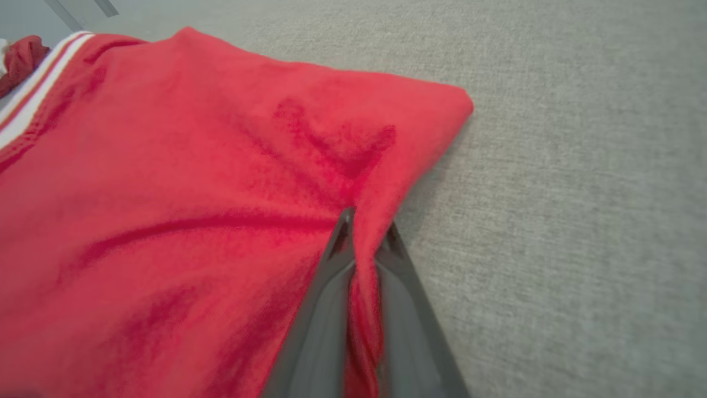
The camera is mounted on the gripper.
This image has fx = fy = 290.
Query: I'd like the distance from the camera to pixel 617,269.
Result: 7.9 centimeters
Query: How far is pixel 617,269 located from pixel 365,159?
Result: 8.2 centimeters
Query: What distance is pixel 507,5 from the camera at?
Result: 16.5 centimeters
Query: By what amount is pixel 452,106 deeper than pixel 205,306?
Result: 2.1 centimeters
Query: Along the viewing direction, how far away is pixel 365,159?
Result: 10.7 centimeters
